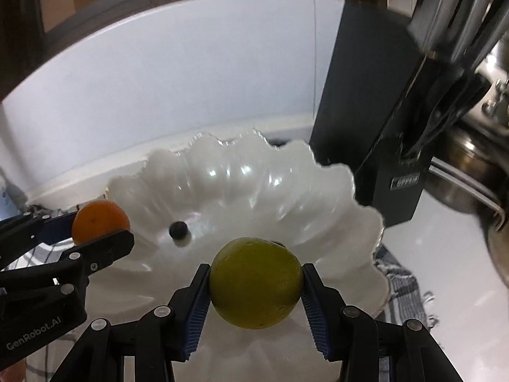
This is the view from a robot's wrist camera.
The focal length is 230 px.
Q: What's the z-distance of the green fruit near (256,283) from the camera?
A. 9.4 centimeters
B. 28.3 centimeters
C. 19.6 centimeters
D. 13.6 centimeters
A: A
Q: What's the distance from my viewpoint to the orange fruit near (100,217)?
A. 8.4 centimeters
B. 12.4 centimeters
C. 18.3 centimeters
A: B
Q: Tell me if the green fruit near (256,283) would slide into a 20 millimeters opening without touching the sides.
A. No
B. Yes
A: A
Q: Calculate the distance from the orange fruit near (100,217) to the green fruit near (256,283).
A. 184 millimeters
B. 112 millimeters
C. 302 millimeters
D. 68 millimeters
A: B
